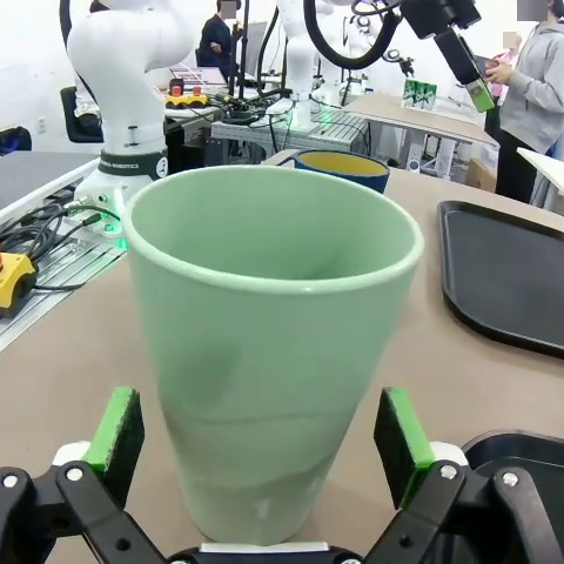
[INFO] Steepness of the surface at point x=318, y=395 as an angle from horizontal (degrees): 85°
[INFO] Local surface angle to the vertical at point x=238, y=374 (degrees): 5°
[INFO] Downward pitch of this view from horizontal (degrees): 31°
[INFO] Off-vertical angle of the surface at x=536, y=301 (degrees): 89°
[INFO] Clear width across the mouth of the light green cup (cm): 8.0 centimetres
